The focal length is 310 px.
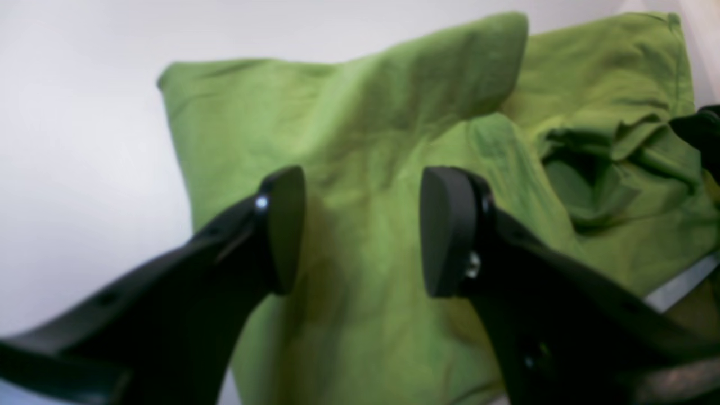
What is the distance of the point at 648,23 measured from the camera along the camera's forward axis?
19.6 centimetres

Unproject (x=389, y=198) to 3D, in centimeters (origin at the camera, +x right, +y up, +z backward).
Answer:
(1.1, 0.4, -14.3)

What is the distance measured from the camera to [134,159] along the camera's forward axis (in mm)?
142

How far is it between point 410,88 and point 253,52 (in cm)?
9.5

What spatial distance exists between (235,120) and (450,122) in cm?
10.5

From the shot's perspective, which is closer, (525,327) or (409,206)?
(525,327)

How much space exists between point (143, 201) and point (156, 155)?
2.3 cm

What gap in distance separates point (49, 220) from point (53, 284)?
0.028m

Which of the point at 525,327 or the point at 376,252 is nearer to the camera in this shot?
the point at 525,327

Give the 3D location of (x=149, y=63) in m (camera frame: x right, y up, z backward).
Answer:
(-0.112, 0.074, -0.157)

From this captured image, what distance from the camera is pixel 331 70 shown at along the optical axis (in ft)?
0.521

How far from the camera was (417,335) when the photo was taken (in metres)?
0.135

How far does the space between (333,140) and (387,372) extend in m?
0.103

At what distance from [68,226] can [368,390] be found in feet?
0.476

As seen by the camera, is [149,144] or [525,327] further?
[149,144]

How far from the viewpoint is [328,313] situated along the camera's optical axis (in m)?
0.133

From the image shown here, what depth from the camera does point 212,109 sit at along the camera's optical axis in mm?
145

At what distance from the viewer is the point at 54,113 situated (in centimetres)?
14.0

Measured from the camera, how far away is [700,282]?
0.630 ft

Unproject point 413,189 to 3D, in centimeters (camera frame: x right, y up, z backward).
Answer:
(2.2, 0.8, -14.5)

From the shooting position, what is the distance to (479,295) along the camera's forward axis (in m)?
0.089
